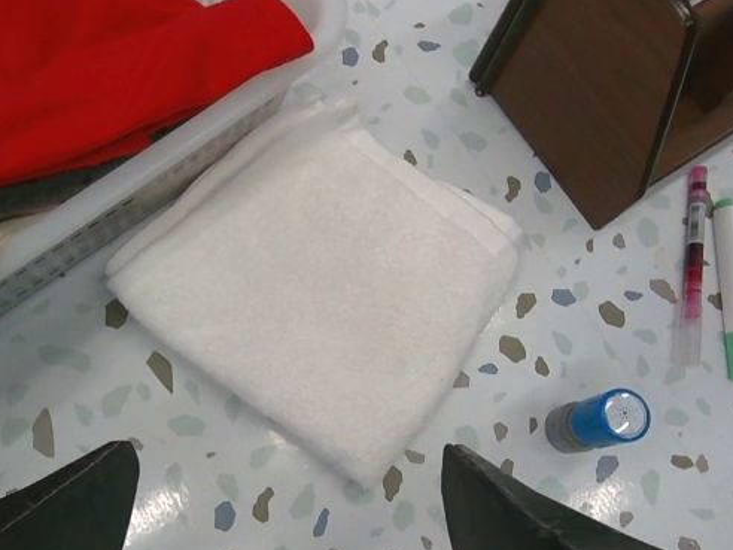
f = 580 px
the folded white cloth near (310, 310) z-depth (centimeters): 32.2
the red cloth near (27, 72) distance from the folded white cloth near (310, 310) (centimeters): 17.6
measured depth of the red cloth near (27, 72) (centimeters): 26.3
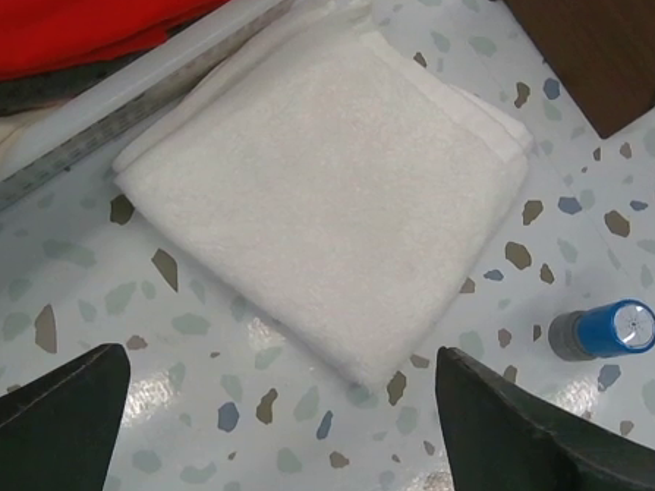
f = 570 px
the folded white cloth near (324, 216) z-depth (centimeters): 31.3
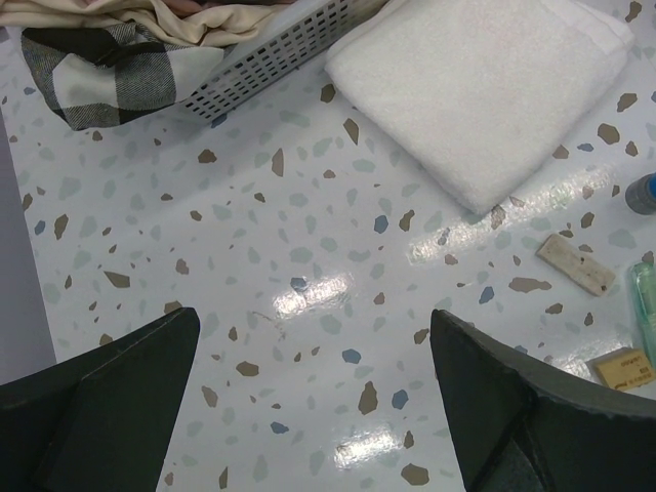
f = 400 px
the beige block near (576, 263) z-depth (centimeters): 30.1
